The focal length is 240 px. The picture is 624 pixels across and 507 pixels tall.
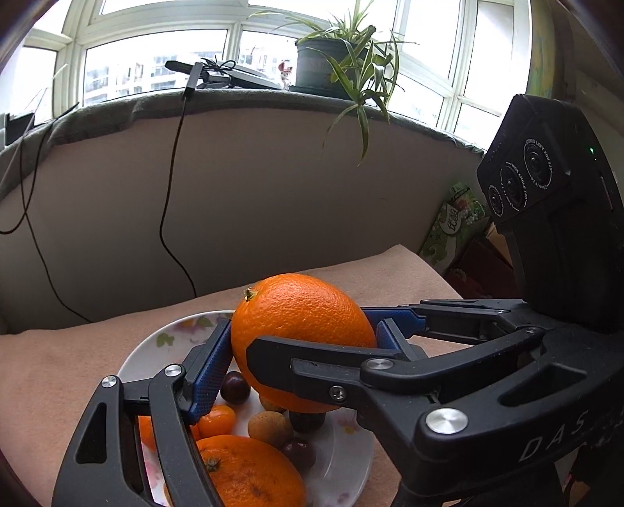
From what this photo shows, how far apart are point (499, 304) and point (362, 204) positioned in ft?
1.293

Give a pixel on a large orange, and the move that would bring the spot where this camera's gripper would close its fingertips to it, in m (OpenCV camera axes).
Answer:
(302,332), offset (-0.001, -0.008, -0.044)

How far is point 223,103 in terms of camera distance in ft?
0.773

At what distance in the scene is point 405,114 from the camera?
128.4 centimetres

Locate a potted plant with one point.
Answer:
(332, 66)

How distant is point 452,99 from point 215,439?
2.136 m

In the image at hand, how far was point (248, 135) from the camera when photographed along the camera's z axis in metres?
0.279

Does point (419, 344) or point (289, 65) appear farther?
point (289, 65)

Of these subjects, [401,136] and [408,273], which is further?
[401,136]

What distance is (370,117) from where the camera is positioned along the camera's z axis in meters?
0.345

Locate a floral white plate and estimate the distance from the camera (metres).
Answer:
(156,343), 0.145 metres

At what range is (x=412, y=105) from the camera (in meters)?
1.259

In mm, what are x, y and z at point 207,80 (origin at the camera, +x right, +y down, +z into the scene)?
(-141, -252, 247)

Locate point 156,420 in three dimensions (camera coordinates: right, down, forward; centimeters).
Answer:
(-4.3, 4.6, 4.7)

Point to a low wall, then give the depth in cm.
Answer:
(254,195), 33.6 cm

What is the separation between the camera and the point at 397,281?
0.289m

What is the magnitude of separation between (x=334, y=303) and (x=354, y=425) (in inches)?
3.88

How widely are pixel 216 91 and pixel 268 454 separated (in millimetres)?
342

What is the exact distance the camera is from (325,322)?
0.090 m

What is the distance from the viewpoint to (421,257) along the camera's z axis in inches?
28.91
